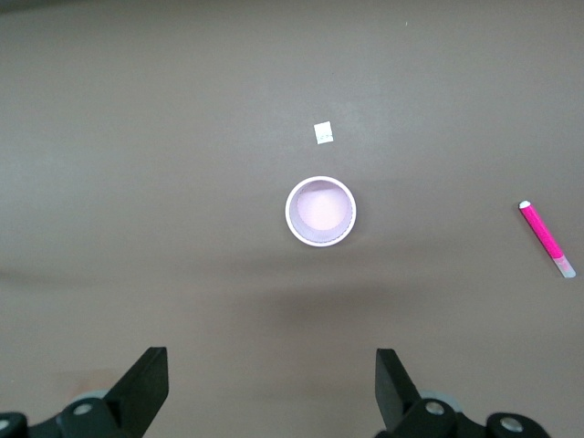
- the small paper tag range from camera (metres): 0.52
- pink cup in frame: 1
